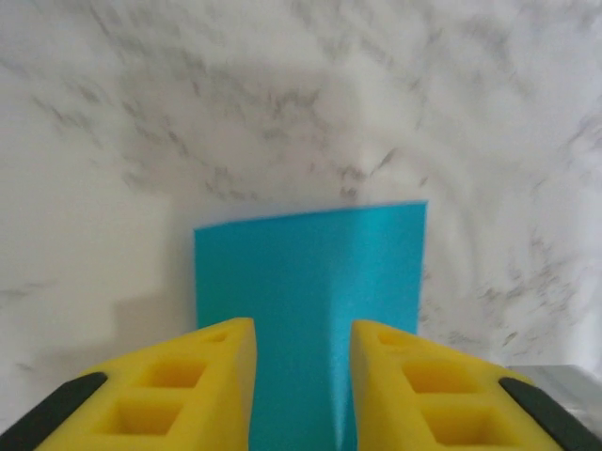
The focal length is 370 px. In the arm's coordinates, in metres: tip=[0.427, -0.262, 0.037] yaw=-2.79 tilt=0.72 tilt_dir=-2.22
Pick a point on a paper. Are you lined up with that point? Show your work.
Paper: pixel (310, 272)
Where the gripper would land if lowered vertically: (263, 313)
Offset right in the image ≈ 0.017 m
Offset up in the image ≈ 0.011 m
Image right, in the arm's axes = (cos(yaw), sin(yaw)) = (cos(-2.79), sin(-2.79)) = (-0.939, -0.344)
Image up, in the arm's axes = (-sin(yaw), cos(yaw)) = (0.344, -0.939)
Move = offset right × image right + offset up × image up = 0.017 × (-0.939, -0.344) + 0.011 × (0.344, -0.939) = (-0.012, -0.016) m
Goal = tip + move = (0.427, -0.262) + (-0.012, -0.016) = (0.415, -0.278) m
Distance to move = √((-0.012)² + (-0.016)²) = 0.02000 m
Lined up (within 0.02 m)? 0.02000 ≥ 0.02, so no
